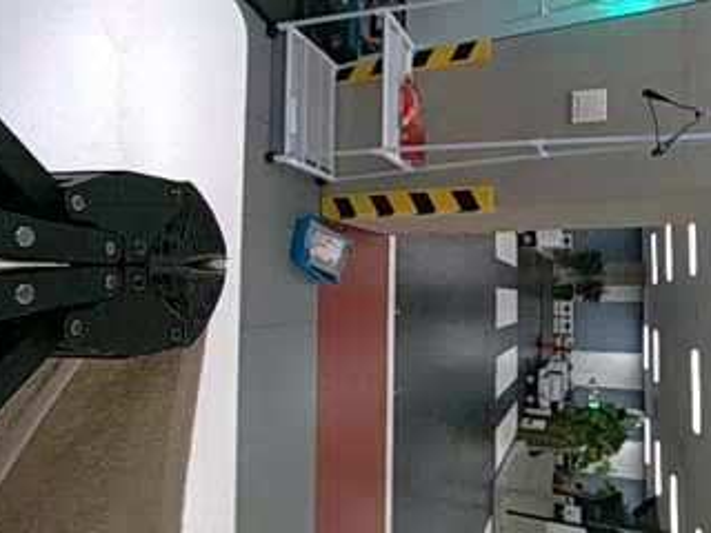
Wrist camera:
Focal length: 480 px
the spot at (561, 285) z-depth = 12.95 m
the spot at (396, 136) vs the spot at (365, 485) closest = the spot at (396, 136)
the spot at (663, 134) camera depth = 1.62 m
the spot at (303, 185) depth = 2.14 m
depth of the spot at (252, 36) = 1.85 m
